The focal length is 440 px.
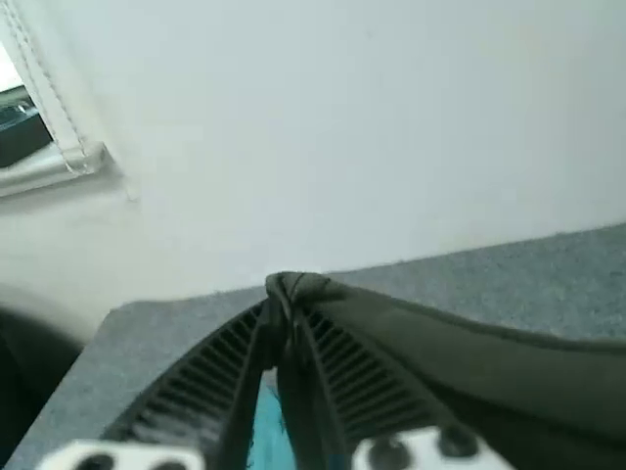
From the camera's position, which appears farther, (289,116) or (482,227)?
(482,227)

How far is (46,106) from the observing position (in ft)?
1.706

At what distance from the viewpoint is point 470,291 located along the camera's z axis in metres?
0.569

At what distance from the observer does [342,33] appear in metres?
0.491

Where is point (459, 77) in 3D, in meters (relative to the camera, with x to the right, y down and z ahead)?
(0.172, -0.184, 0.515)

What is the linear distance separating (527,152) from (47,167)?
0.603 metres

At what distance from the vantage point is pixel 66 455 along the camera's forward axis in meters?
0.071

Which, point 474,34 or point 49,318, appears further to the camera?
point 49,318

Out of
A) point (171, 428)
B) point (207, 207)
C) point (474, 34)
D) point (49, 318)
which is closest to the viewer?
point (171, 428)

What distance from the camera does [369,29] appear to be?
489 millimetres

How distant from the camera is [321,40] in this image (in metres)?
0.494

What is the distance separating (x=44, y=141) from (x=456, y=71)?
527mm

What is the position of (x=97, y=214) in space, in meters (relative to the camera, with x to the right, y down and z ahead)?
(-0.297, -0.030, 0.617)

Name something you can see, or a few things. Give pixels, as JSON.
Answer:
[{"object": "olive shirt", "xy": [430, 338]}]

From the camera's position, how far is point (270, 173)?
1.916 ft

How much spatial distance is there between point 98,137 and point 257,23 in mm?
246

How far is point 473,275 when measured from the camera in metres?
0.594

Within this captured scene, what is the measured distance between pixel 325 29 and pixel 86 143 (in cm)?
32.2
